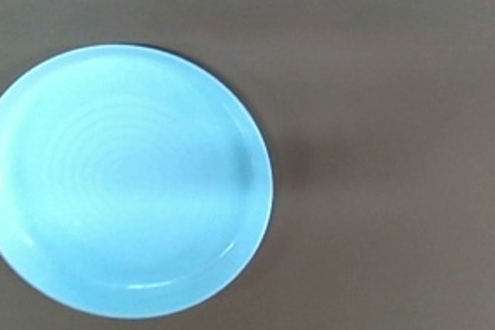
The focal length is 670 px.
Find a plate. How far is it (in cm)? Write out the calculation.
Location: (125, 173)
Opposite edges: (123, 45), (123, 317)
Span in pixels = 317 - 45 = 272 px
Real span ≈ 18.4 cm
Depth = focal length * real span / span in pixels = 670 * 18.4 / 272 = 45.3 cm
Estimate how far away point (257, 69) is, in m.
0.417
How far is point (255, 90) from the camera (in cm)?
42.1
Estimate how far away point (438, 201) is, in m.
0.451
